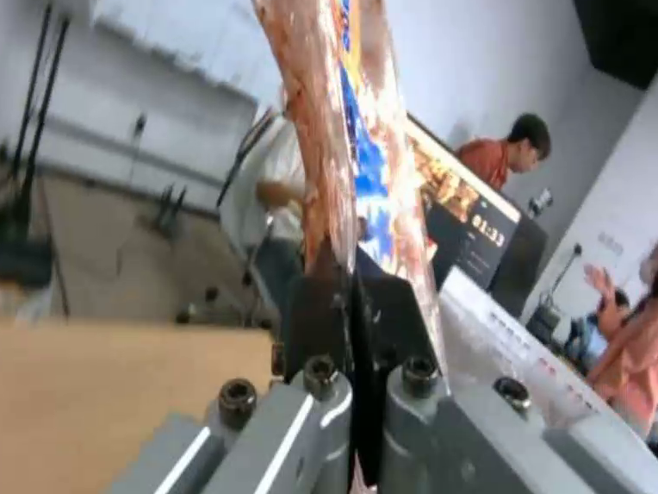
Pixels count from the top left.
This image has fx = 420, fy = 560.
Relative to the camera, is the spot at pixel 89,202 nearer than the spot at pixel 40,287? No.
Please report the distance between the lens and the spot at pixel 327,275. (Unit: feet) ~0.4 ft.
Which is farther from the spot the photo was taken from, the spot at pixel 175,75 or the spot at pixel 15,9? The spot at pixel 175,75.
distance from camera to the spot at pixel 244,221, in feet? ~7.0 ft.
What's the 3D distance the spot at pixel 244,221 to the spot at pixel 89,202, in feet? ~4.3 ft.
Are the camera and the spot at pixel 147,288 less than 17 ft apart? Yes.
